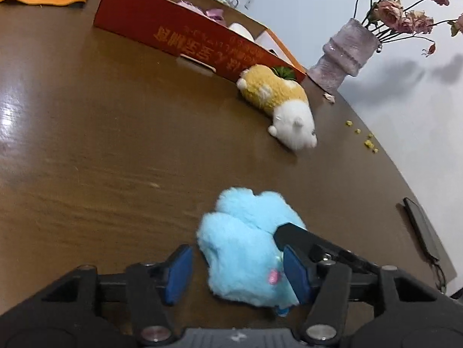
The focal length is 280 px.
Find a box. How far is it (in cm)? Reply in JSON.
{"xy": [155, 21], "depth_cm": 30.8}
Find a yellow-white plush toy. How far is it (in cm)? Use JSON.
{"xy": [282, 98], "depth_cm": 36.9}
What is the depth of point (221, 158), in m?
0.267
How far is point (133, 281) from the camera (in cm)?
8.4
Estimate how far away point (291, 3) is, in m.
1.397
